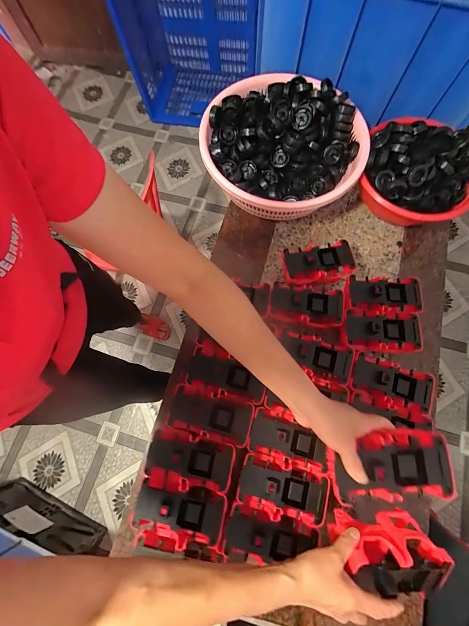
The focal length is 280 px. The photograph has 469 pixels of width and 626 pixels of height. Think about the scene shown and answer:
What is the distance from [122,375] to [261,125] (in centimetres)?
73.6

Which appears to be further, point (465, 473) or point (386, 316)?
point (465, 473)

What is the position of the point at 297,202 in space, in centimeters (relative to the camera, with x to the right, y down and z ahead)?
(13.7, -23.8, 60.3)

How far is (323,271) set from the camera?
2.000 ft

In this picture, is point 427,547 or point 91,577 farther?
point 427,547

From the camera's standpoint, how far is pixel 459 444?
1172mm

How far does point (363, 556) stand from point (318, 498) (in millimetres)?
119

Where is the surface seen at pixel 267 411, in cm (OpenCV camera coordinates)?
(6.6, 19.5, 55.3)

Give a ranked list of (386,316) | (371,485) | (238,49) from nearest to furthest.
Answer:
(371,485), (386,316), (238,49)

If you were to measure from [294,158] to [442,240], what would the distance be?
43.5 cm

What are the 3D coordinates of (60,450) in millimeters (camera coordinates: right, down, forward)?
(-746, 589, 1193)

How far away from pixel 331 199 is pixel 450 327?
1110 millimetres

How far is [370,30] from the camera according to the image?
2.195 feet

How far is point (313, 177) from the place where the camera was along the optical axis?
69.6 centimetres

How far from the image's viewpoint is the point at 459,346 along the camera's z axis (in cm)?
127.5

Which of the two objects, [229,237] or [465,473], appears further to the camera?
[465,473]

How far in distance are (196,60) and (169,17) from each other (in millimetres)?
227

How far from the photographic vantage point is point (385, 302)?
0.593m

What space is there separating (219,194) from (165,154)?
1.672 feet

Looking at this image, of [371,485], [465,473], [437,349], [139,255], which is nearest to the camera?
[139,255]

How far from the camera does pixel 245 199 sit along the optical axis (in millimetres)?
620

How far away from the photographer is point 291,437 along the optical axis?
514 millimetres

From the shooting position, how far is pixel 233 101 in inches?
27.12
